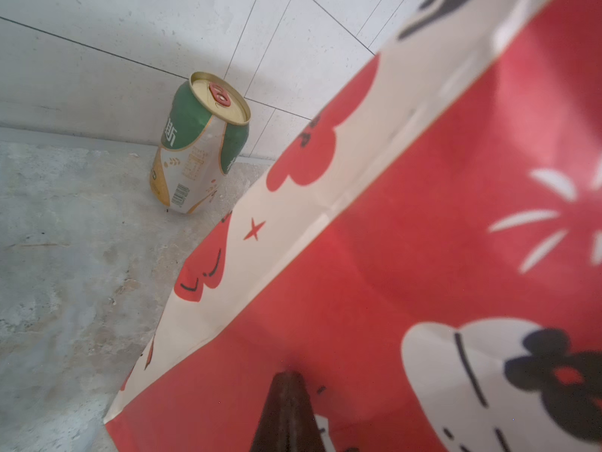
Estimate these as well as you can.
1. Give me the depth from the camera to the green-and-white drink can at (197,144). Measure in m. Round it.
Depth: 0.20 m.
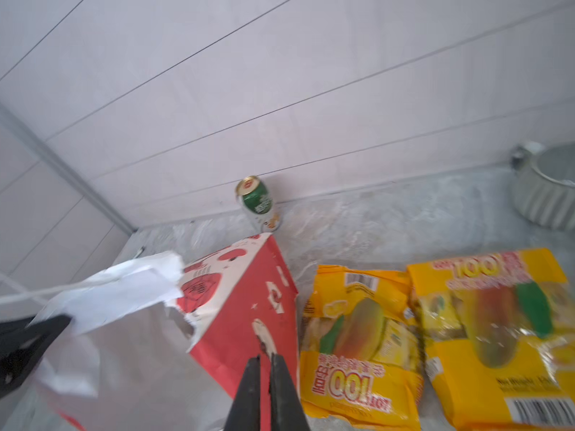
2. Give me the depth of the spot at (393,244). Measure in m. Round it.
Depth: 0.42 m.
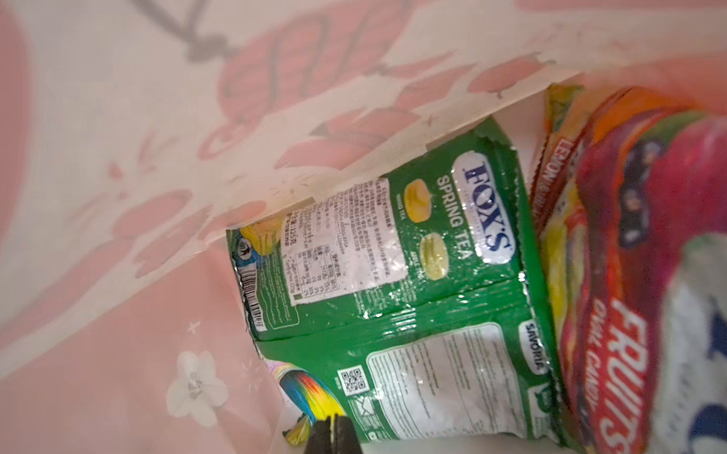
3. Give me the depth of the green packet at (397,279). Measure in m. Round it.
Depth: 0.15 m.
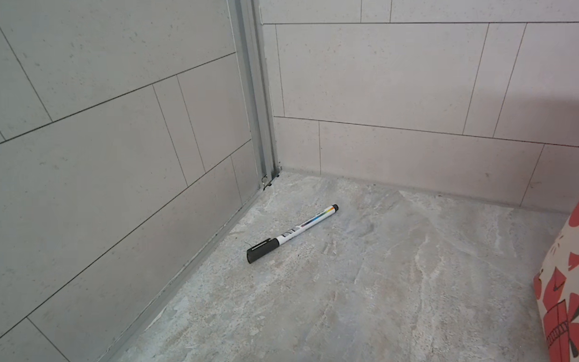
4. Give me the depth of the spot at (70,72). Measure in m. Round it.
Depth: 0.29 m.
